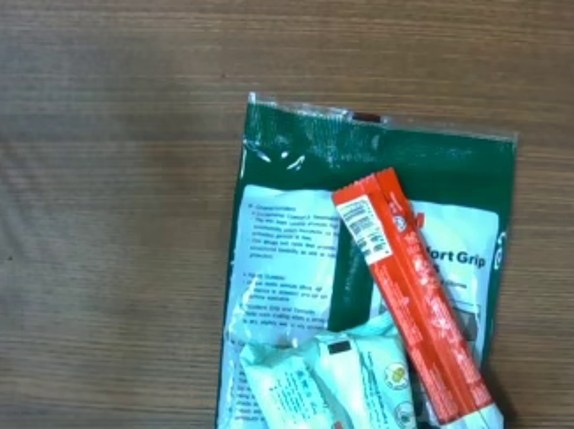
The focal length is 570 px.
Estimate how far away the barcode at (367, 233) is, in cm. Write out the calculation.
Actual span ≈ 3.1 cm
Opposite edges: (351, 201), (380, 259)
Apparent span = √((380 − 351)² + (259 − 201)²) = 65 px
Depth = focal length × actual span / apparent span = 570 × 3.1 / 65 = 27.2 cm
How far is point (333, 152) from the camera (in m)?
0.289
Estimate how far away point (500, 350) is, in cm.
30.2
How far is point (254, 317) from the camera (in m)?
0.280
